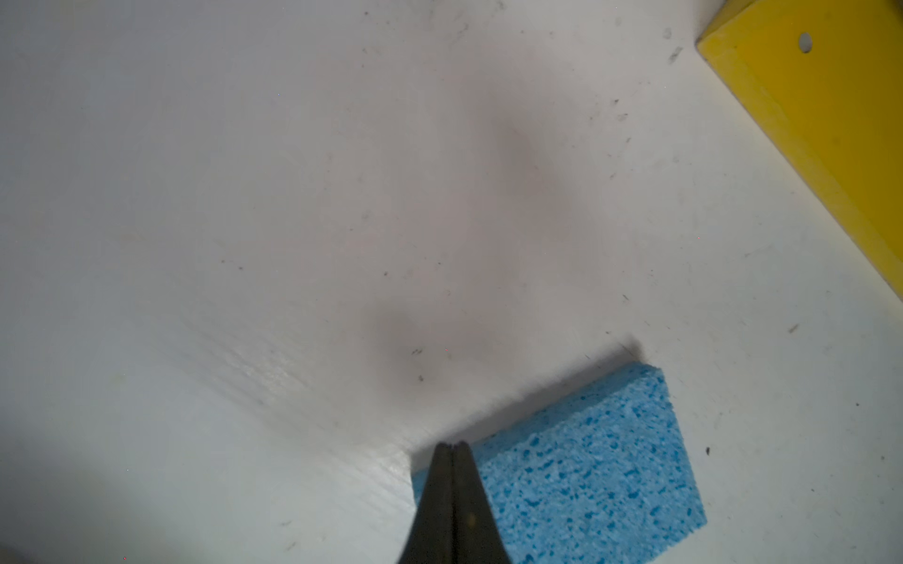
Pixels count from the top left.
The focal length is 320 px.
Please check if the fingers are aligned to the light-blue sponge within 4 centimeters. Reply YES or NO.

NO

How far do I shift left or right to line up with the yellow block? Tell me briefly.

20.2 centimeters to the right, more or less.

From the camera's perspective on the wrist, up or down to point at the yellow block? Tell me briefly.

Go up to aim at the yellow block.

